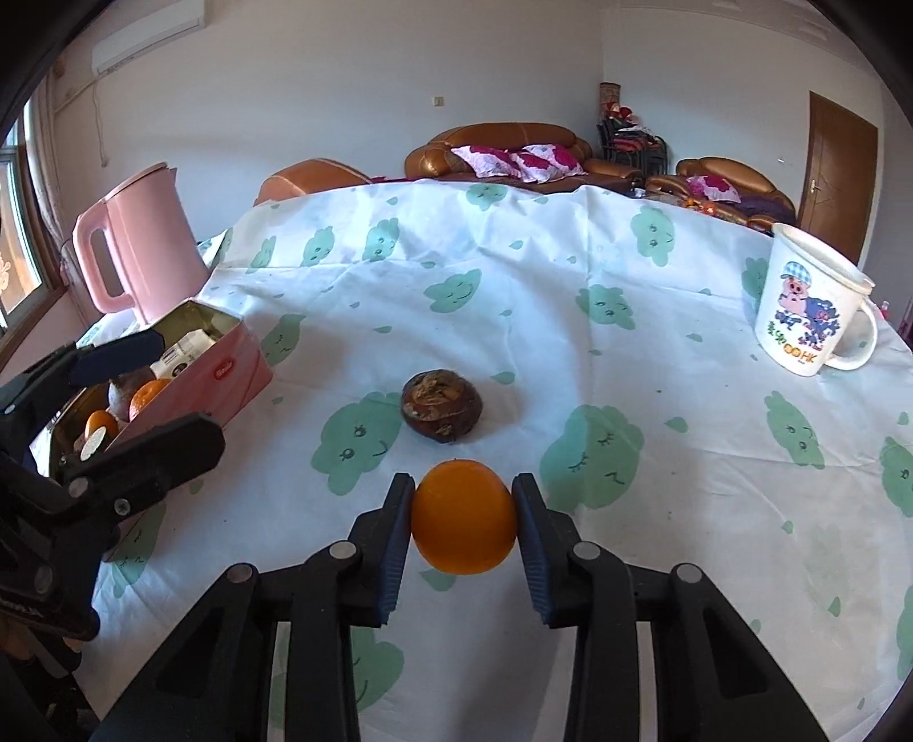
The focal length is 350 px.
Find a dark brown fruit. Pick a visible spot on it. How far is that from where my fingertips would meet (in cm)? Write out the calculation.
Where the fingertips would meet: pixel (464, 489), depth ≈ 12.9 cm
Dark brown fruit: pixel (439, 403), depth ≈ 16.4 cm
Forward = object depth - fingertip depth = 16.4 - 12.9 = 3.5 cm
Right of the fingertips ≈ -1.1 cm
Down from the fingertips ≈ -3.2 cm
Total distance = sqrt(forward^2 + right^2 + down^2) = sqrt(3.5^2 + (-1.1)^2 + (-3.2)^2) = 4.9 cm
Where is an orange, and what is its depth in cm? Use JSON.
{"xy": [464, 519], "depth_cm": 10.0}
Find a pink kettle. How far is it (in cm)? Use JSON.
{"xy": [172, 274], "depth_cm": 34.2}
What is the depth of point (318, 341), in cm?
24.5
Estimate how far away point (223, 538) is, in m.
0.134
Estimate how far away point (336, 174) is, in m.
1.122
